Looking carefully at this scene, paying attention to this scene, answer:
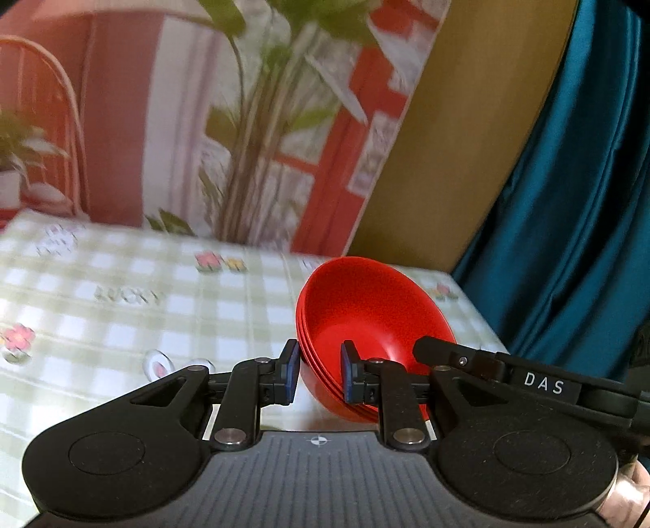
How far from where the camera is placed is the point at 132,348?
0.896ft

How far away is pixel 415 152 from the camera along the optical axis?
52.2 centimetres

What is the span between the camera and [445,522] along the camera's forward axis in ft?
0.112

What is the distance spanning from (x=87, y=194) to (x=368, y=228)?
0.545 metres

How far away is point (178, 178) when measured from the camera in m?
0.440

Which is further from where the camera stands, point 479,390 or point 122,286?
point 122,286

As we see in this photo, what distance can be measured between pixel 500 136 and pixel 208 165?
57.7cm

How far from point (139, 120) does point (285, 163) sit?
24.8cm

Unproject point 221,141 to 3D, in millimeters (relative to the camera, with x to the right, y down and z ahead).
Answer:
(-152, -204, 416)

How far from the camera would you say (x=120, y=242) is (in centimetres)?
39.7

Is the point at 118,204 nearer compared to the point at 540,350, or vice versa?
the point at 118,204

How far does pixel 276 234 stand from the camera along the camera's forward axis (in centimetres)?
54.9

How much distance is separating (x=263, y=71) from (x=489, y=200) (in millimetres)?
539

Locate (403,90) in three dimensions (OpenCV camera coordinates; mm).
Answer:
(134, -300, 415)

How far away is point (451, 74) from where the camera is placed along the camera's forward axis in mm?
430

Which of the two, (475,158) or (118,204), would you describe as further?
(475,158)

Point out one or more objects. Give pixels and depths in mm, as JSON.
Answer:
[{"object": "table", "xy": [122, 293], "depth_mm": 323}]

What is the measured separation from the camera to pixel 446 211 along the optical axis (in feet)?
2.012
